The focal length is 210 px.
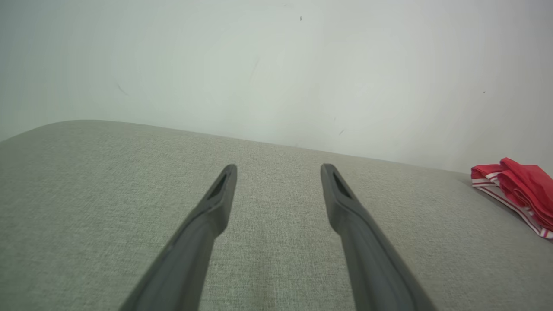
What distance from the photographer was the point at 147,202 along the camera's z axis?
0.204m

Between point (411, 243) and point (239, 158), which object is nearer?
point (411, 243)

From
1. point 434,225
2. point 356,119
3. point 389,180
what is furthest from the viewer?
point 356,119

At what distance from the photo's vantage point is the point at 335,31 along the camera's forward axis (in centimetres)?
45.8

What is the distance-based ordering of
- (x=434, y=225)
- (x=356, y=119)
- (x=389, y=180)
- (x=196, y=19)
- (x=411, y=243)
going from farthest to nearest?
(x=356, y=119) > (x=196, y=19) > (x=389, y=180) > (x=434, y=225) > (x=411, y=243)

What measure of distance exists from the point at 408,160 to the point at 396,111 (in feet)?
0.562

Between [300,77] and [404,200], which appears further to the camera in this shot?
[300,77]

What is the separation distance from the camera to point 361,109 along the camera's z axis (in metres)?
0.548

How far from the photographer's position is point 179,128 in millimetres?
537

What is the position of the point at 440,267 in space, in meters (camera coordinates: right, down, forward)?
(0.169, 0.105, 0.205)

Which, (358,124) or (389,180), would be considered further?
(358,124)

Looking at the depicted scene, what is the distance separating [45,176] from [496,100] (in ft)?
3.182

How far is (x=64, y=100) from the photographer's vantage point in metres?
0.478

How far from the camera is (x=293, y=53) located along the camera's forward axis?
1.558 feet

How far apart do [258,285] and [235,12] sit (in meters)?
0.500

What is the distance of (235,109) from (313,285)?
1.474 ft

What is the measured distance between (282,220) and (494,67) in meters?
0.723

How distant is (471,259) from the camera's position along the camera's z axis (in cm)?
22.2

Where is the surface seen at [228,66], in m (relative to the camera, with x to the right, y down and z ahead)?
(-0.108, -0.228, 0.478)

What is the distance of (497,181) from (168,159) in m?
0.572

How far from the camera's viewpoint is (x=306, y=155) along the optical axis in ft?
1.240

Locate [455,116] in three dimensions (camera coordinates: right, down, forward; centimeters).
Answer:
(51.7, -13.9, 57.6)

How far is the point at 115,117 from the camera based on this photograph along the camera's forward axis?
20.01 inches
